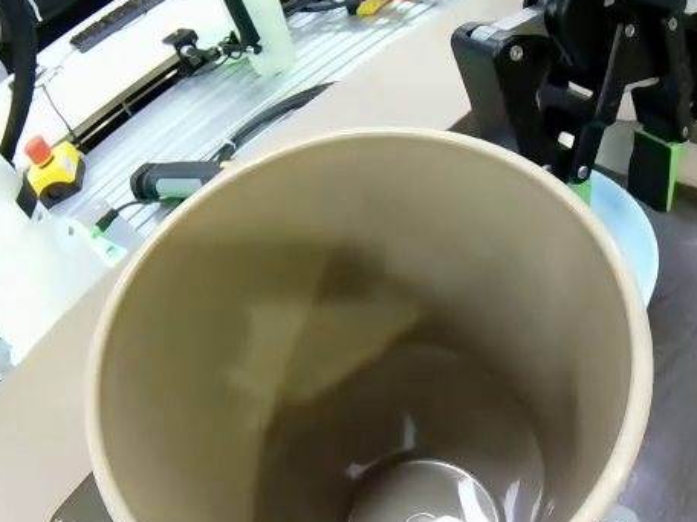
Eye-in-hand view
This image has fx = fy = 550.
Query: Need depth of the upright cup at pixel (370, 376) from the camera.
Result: roughly 156 mm
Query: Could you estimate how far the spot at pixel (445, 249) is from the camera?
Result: roughly 128 mm
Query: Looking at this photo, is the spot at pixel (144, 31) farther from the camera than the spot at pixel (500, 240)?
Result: yes
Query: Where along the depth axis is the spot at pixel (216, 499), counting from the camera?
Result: roughly 112 mm
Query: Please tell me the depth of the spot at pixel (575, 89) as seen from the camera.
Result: roughly 175 mm
